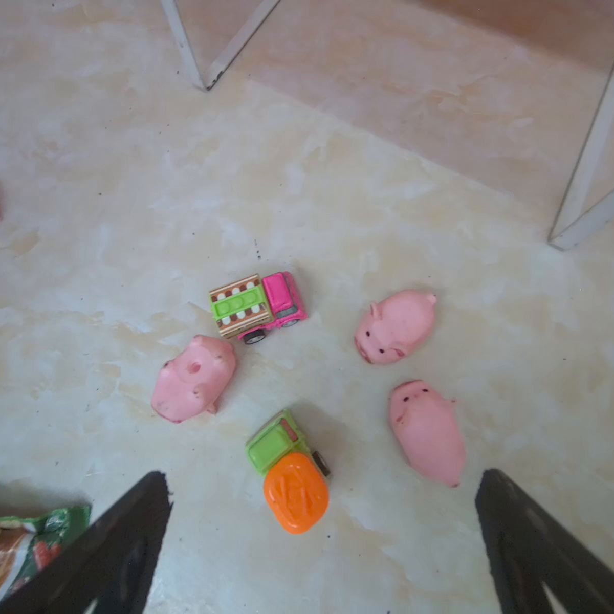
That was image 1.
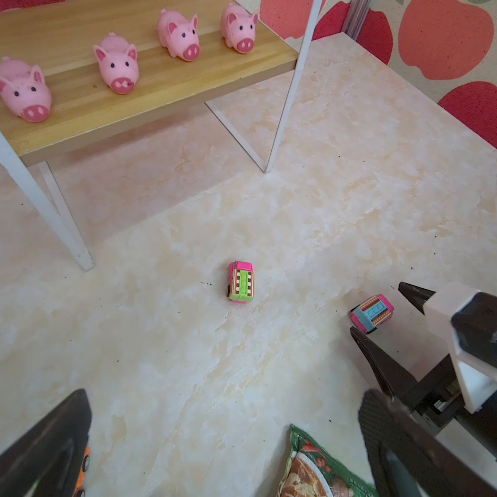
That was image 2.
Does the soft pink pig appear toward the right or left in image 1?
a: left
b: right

b

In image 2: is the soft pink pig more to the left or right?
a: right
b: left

b

